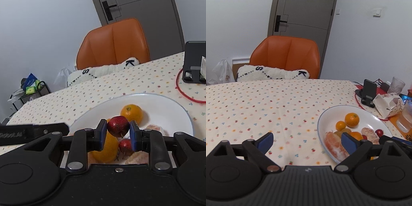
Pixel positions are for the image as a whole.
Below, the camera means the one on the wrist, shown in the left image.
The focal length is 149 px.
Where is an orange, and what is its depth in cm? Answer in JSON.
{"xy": [131, 111], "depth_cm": 24.2}
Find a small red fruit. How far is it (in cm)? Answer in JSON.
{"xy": [118, 128], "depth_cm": 12.7}
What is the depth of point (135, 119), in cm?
24.0
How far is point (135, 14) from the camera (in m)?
1.51
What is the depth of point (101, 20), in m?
1.54
